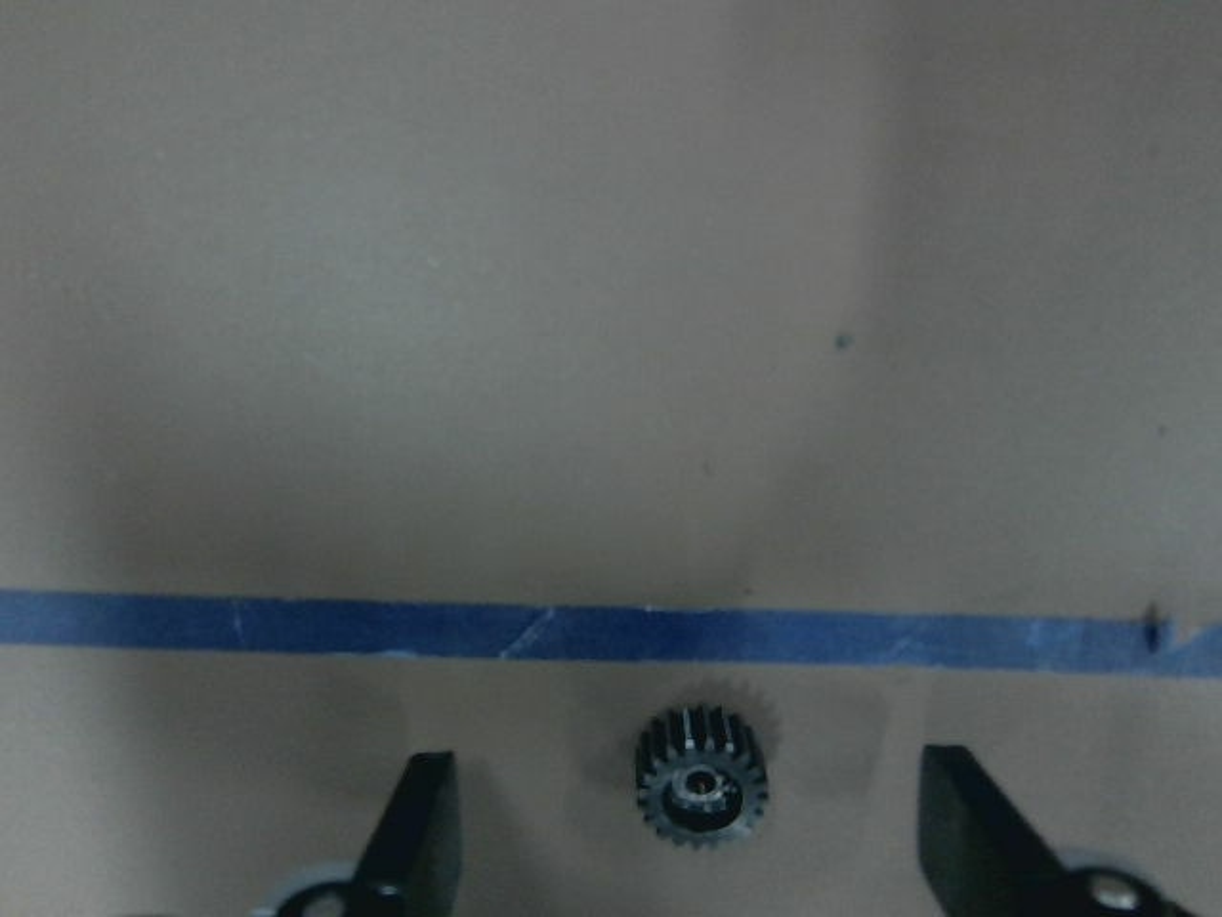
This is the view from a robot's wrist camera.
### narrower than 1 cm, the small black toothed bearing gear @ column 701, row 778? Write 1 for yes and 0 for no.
0

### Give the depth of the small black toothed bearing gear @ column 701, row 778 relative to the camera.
~14.9 cm

